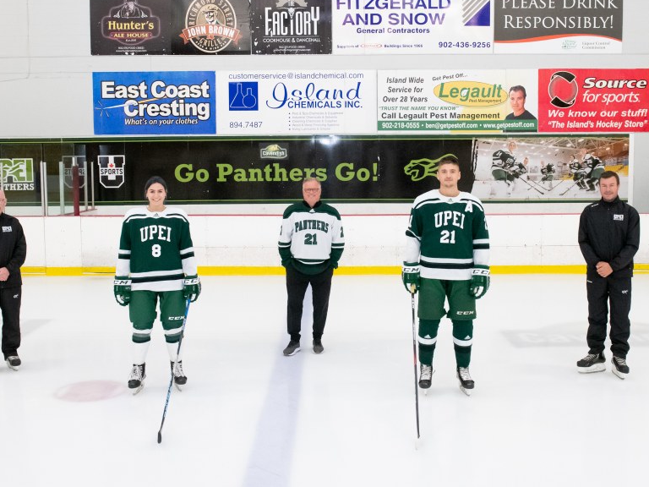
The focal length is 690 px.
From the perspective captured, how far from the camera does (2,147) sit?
12592 millimetres

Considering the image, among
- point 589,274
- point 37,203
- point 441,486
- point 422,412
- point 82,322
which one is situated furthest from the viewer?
point 37,203

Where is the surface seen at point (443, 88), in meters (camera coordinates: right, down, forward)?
(2.16, -2.82, 12.64)

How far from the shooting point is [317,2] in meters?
12.5

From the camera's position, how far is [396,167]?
502 inches

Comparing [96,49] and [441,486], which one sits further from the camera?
[96,49]

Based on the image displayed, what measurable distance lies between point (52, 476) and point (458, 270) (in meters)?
2.63

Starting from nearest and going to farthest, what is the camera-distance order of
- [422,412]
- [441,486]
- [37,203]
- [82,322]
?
[441,486] → [422,412] → [82,322] → [37,203]

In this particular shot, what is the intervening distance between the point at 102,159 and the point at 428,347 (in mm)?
9607

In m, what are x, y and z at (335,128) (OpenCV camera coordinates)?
(0.21, -2.10, 12.70)

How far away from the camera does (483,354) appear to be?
575cm

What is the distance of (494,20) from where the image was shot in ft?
41.4

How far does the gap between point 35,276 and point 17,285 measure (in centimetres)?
572

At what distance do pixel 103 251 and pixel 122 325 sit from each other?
4.04 m

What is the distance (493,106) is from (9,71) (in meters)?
8.90

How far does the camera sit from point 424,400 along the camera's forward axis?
450 centimetres

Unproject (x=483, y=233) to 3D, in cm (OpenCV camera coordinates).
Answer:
(102, -6, 447)

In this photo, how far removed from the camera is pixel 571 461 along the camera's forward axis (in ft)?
11.5

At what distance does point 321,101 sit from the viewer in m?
12.7

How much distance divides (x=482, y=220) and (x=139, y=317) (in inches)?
91.5

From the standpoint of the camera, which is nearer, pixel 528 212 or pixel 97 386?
pixel 97 386

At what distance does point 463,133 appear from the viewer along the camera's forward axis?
1266cm

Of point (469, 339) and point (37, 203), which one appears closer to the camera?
point (469, 339)
